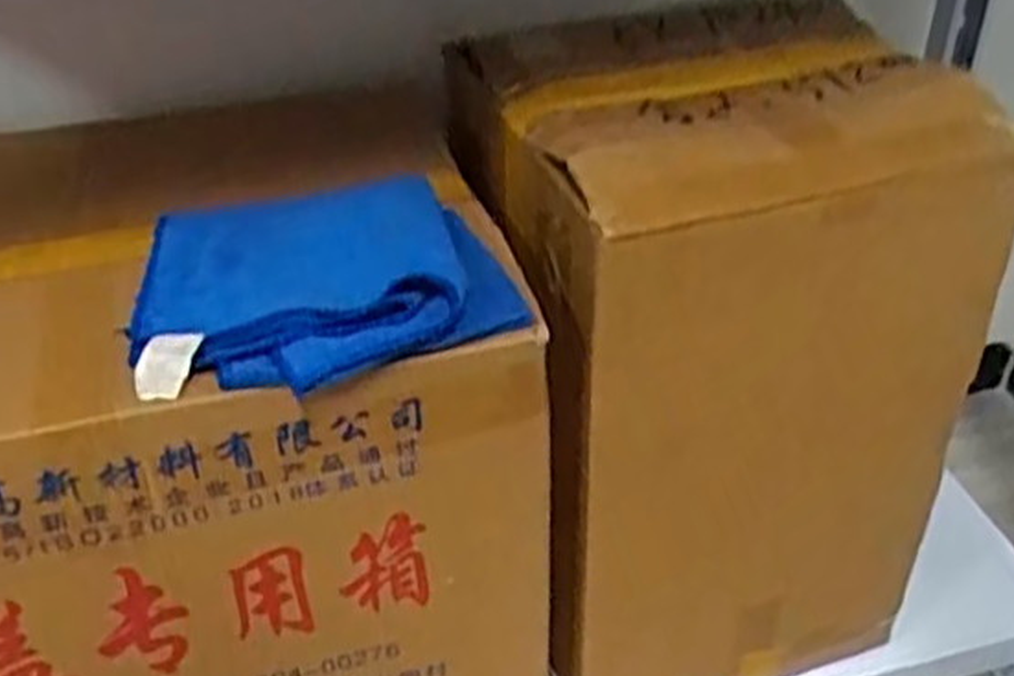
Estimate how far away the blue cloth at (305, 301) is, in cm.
70.9
